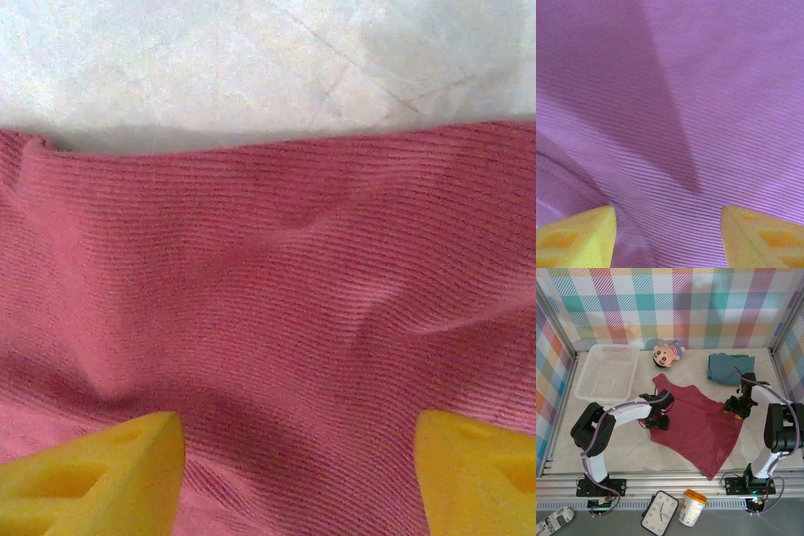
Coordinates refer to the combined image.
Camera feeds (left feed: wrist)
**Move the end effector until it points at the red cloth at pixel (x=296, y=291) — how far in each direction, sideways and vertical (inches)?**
0.0 inches left, 0.8 inches up

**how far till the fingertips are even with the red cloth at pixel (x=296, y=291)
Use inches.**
1.1 inches

